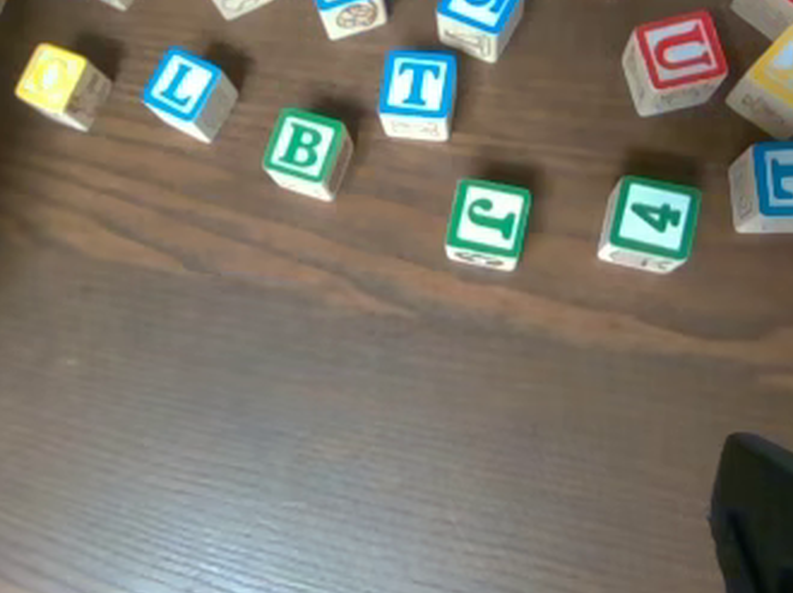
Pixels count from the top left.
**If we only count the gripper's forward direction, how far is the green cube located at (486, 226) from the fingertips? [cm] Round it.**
Roughly 22 cm

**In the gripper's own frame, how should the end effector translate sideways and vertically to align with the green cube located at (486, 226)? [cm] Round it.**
Right by 8 cm; down by 6 cm

